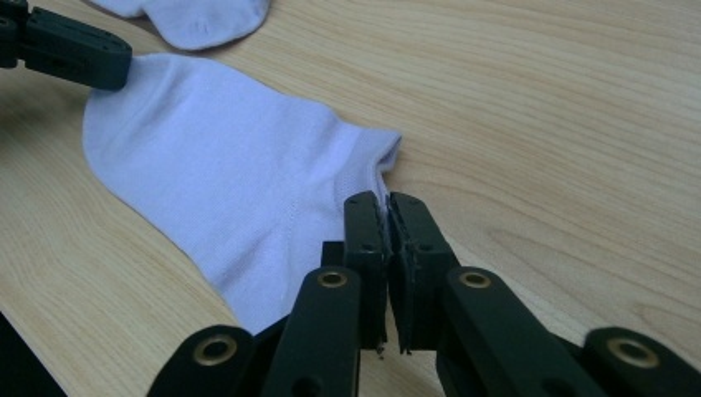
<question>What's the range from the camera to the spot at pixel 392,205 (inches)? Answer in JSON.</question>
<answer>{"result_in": 4.0}</answer>
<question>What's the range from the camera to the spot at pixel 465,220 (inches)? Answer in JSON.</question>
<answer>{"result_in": 5.3}</answer>
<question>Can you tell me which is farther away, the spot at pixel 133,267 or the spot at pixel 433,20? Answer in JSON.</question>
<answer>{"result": "spot at pixel 433,20"}</answer>
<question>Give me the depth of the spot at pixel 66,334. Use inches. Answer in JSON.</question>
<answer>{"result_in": 5.4}</answer>
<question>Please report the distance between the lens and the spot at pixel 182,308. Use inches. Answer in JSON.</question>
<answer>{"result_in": 5.3}</answer>
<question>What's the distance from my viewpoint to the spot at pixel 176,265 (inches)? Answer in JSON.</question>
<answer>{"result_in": 5.6}</answer>
